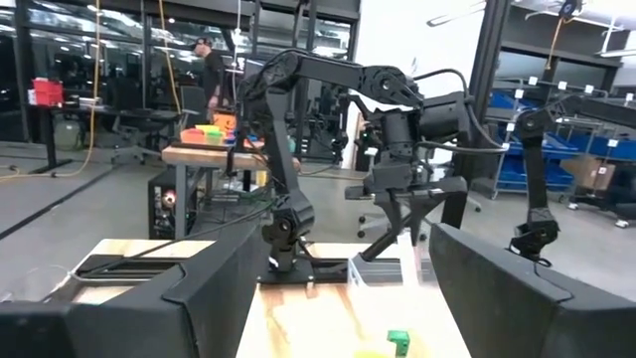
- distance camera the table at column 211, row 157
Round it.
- 177 cm
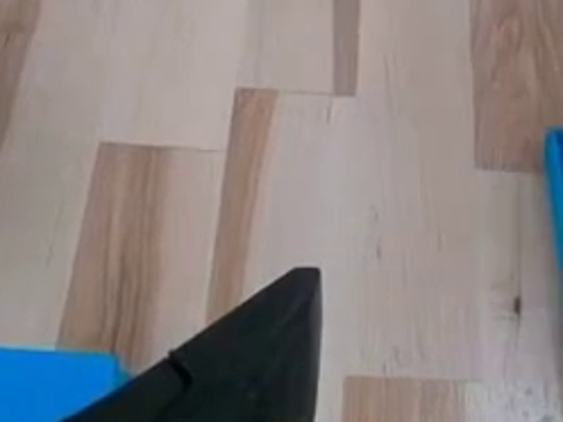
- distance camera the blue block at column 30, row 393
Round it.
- 20 cm
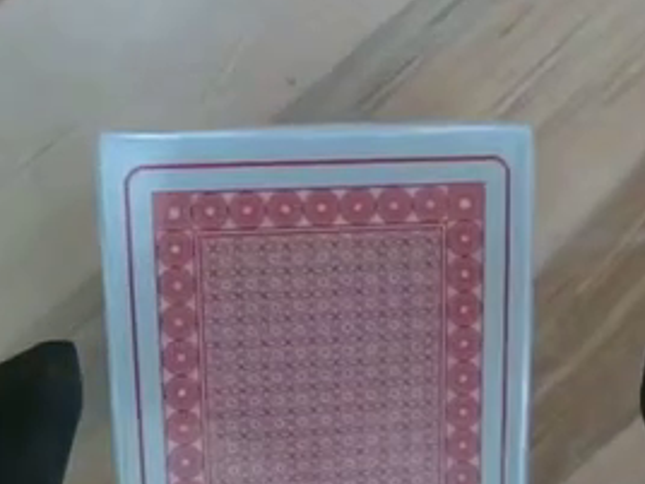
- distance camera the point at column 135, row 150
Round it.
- 12 cm
